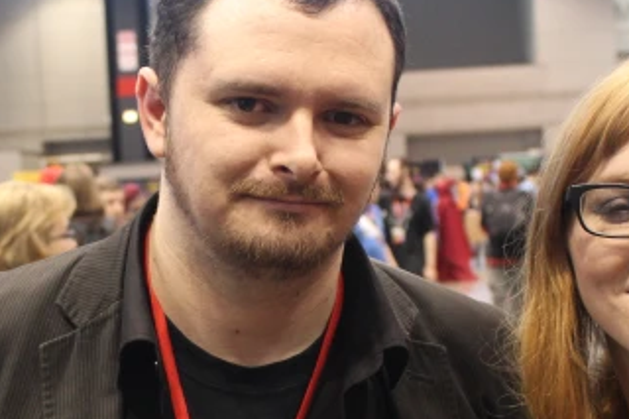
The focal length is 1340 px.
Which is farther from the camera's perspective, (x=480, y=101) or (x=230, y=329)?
(x=480, y=101)

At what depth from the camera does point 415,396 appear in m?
2.04

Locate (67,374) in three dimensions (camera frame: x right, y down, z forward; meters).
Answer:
(-0.36, 0.24, 1.92)

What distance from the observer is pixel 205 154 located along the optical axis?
1.88m

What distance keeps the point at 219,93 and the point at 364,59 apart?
8.3 inches

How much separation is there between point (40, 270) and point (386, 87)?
61 centimetres

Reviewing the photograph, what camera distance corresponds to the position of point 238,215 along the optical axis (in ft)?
6.09

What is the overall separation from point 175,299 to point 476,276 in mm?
14152

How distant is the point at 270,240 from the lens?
6.02ft

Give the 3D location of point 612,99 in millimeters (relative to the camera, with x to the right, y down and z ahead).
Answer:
(384, -141, 1810)

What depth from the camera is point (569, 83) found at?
24.1m

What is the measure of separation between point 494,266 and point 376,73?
9.06 metres

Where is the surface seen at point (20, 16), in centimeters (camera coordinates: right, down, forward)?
(-546, -359, 2480)

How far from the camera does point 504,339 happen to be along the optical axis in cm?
224

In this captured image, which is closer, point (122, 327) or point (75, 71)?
point (122, 327)

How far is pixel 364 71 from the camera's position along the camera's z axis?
1.91 m

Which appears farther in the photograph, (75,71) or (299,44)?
(75,71)

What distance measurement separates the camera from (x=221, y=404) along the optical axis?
76.1 inches

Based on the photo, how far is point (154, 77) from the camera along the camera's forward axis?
2.07m

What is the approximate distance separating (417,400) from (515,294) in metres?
0.25

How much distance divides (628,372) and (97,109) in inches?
942
